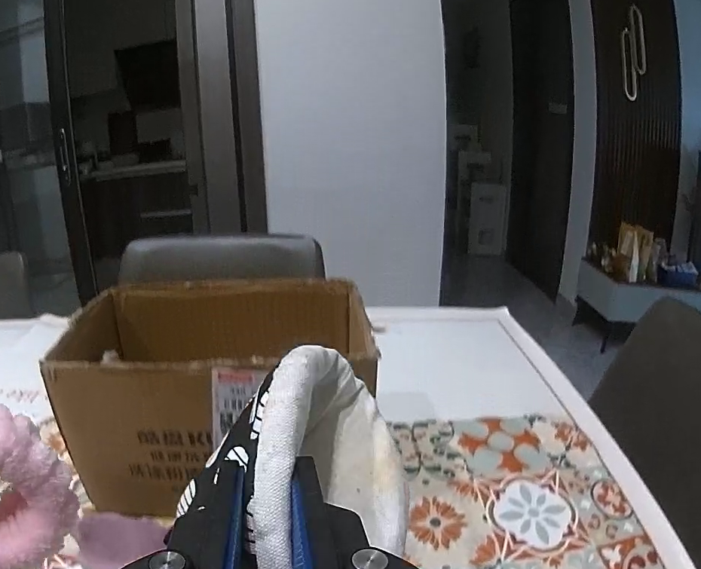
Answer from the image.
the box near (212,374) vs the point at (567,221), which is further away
the point at (567,221)
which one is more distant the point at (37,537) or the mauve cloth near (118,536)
the mauve cloth near (118,536)
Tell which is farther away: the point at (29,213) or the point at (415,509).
the point at (29,213)
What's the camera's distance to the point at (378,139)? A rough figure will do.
1.43 metres
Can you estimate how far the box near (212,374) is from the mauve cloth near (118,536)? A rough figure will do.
0.14 metres
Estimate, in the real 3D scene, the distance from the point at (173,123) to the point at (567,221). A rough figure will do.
2.91 metres
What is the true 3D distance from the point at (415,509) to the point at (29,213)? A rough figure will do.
1.82 metres
